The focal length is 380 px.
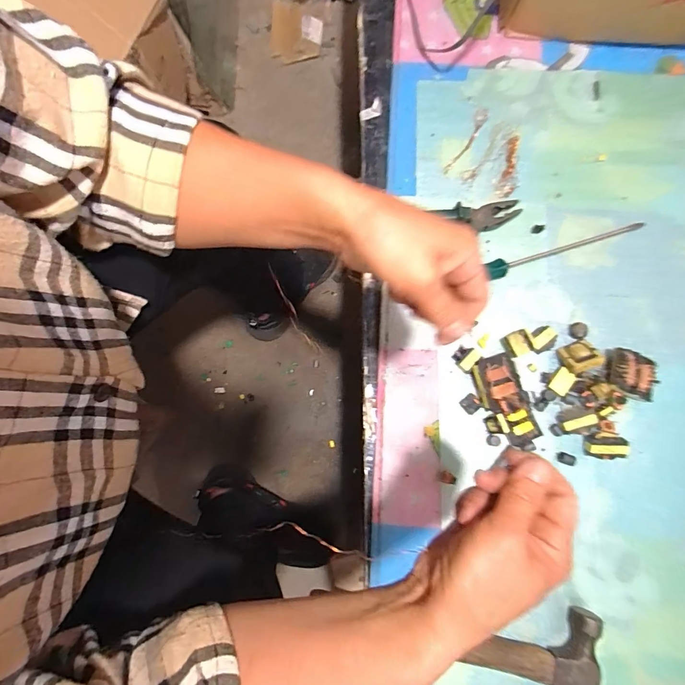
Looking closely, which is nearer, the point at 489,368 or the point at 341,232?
the point at 341,232

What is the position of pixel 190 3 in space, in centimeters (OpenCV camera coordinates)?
(-31.2, -69.5, 78.2)

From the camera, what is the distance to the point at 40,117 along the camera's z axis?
7.97 inches

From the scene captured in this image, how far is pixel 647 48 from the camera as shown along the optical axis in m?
0.548

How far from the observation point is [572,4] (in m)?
0.498

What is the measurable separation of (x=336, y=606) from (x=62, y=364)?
22.9 cm

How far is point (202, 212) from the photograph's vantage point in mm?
264

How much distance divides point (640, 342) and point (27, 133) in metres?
0.611

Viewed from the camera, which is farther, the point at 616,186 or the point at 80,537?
the point at 616,186

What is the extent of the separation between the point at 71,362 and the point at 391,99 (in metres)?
0.519

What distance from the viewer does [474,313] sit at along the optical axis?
0.877ft

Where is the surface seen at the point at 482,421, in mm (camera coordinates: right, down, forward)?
(166, 94, 453)

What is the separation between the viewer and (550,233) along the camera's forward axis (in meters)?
0.495

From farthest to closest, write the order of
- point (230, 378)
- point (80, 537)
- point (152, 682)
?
point (230, 378)
point (80, 537)
point (152, 682)

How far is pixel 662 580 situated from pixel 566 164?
0.518 m

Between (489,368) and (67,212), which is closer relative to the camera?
(67,212)

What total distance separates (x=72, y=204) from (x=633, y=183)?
63.8cm

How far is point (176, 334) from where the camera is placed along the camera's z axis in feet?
2.474

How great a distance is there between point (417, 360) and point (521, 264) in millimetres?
184

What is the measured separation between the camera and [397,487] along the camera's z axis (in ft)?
1.458

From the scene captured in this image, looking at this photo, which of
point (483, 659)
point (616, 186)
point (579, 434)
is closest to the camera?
point (483, 659)

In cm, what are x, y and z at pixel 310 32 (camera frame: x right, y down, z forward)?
(-7.5, -71.6, 88.1)

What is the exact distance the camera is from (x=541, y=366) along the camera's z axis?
1.536ft
